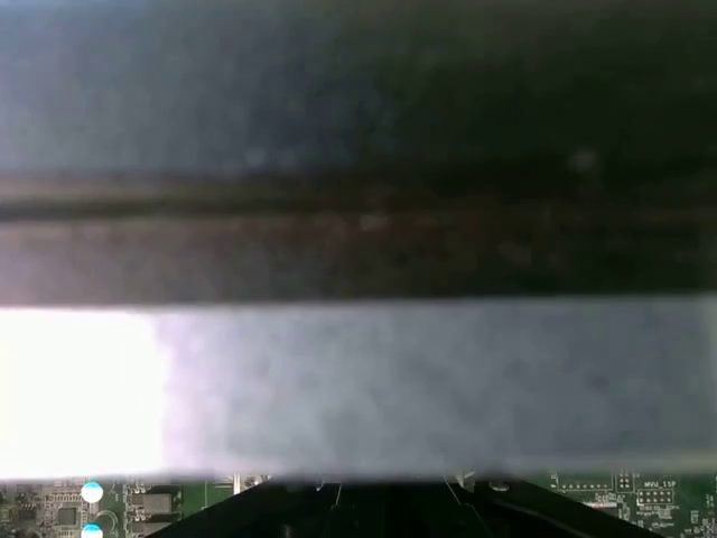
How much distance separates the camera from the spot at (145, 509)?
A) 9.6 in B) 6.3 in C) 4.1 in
B) 6.3 in
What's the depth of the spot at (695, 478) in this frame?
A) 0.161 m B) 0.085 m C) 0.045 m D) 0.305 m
A) 0.161 m
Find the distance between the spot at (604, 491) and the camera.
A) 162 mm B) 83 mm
A) 162 mm
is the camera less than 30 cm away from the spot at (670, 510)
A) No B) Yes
B) Yes
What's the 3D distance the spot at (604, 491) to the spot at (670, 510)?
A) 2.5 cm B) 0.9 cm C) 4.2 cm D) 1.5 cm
A) 2.5 cm
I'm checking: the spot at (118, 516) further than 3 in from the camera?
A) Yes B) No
A) Yes
